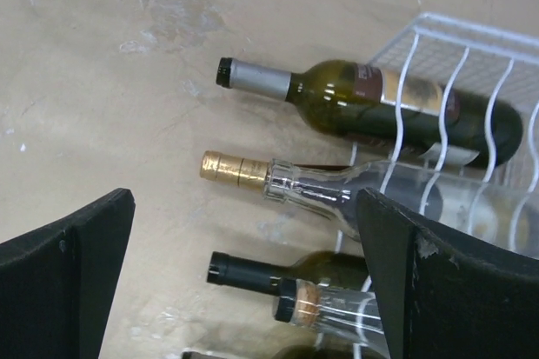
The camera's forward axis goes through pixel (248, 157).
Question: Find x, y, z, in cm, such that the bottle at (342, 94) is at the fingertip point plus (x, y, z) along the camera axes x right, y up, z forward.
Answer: [8.6, 7.1, 18.8]

